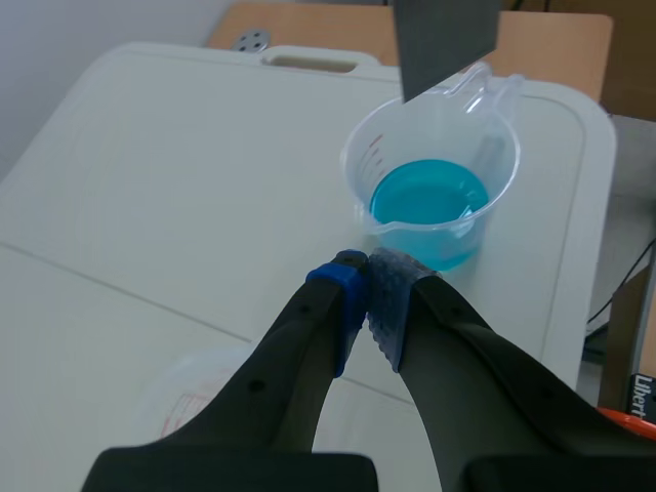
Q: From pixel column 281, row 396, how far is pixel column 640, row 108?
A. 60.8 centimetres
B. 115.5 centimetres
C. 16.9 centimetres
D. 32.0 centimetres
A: B
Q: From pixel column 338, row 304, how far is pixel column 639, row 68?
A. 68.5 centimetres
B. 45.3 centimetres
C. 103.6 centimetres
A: C
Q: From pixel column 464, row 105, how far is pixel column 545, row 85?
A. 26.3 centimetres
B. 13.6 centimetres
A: B
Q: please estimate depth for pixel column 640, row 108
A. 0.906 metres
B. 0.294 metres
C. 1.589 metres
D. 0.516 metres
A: A
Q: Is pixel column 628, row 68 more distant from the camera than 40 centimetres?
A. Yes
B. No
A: A
